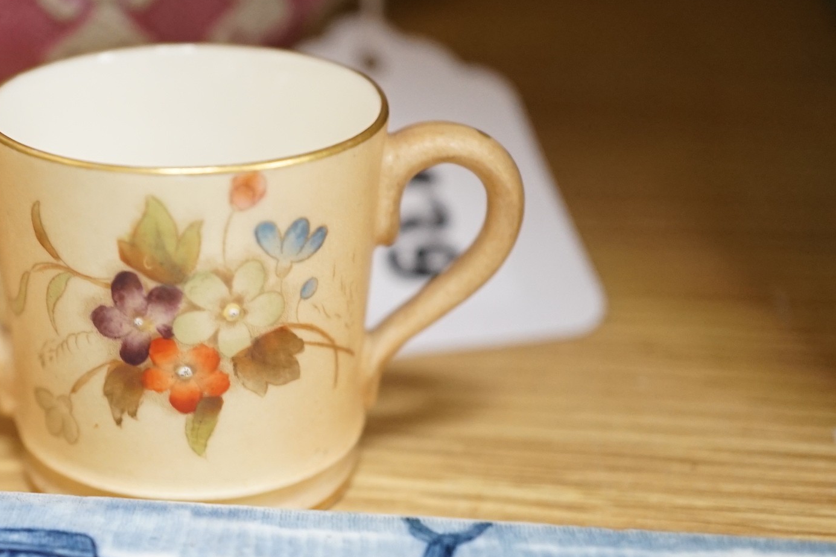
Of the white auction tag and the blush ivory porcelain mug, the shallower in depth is the blush ivory porcelain mug.
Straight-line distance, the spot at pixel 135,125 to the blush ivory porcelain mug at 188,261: 4cm.
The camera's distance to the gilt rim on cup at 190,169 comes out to 18cm.
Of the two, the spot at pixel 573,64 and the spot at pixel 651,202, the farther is the spot at pixel 573,64.
